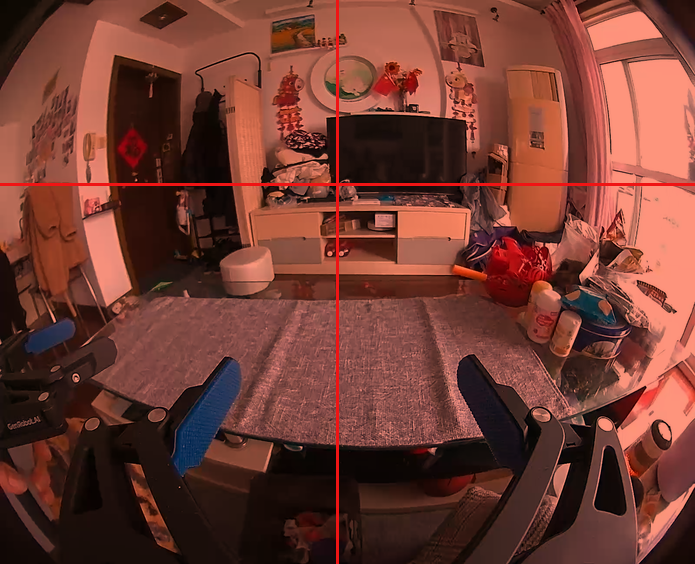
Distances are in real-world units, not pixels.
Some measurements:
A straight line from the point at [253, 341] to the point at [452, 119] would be 2.09m long.
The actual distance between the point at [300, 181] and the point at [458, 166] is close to 1.23m.
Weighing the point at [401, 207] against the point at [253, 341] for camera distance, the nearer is the point at [253, 341].
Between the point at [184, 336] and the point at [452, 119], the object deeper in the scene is the point at [452, 119].
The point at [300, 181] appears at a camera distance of 1.84m.
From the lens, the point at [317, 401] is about 0.37m away.
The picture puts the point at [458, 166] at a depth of 1.81m.
